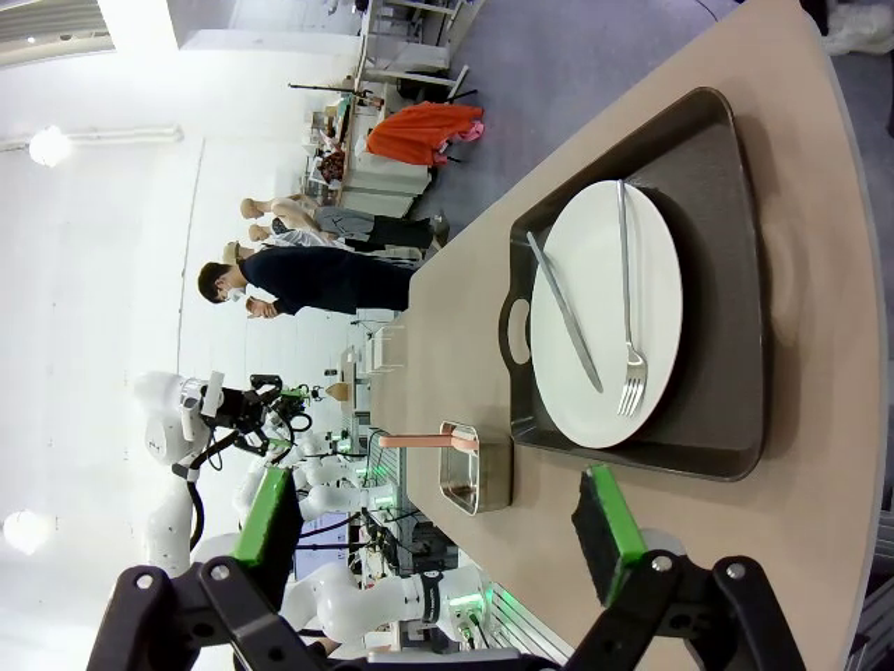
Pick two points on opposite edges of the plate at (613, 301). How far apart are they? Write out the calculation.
Actual size ≈ 25.5 cm
Edges: (598, 448), (614, 181)
Apparent size = √((614 - 598)² + (448 - 181)²) = 267 px
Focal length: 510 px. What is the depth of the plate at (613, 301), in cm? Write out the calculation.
Distance = focal length · actual size / apparent size = 510 · 25.5 / 267 = 48.7 cm
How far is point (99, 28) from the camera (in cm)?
307.0
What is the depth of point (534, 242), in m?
0.590
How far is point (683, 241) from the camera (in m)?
0.389
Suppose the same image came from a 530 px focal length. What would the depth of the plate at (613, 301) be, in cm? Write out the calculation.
Distance = focal length · actual size / apparent size = 530 · 25.5 / 267 = 50.6 cm
